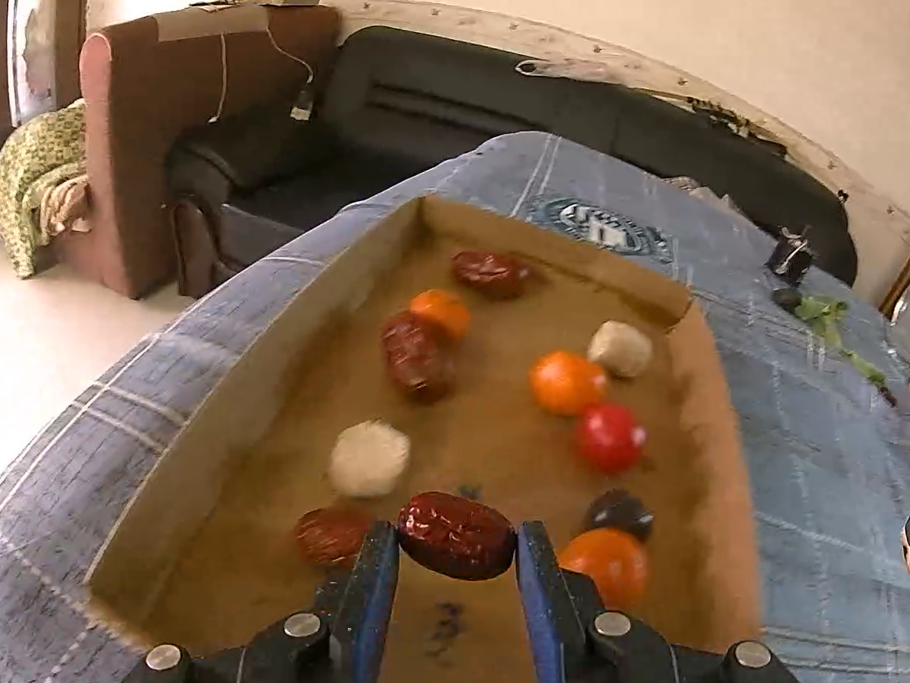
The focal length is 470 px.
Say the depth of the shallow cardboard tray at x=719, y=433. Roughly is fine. About 21 cm.
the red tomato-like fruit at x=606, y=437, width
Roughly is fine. About 3 cm.
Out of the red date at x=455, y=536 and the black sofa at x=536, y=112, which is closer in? The red date.
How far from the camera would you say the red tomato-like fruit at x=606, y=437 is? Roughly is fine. About 19 cm.
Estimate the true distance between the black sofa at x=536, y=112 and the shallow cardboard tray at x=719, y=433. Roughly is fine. About 131 cm.
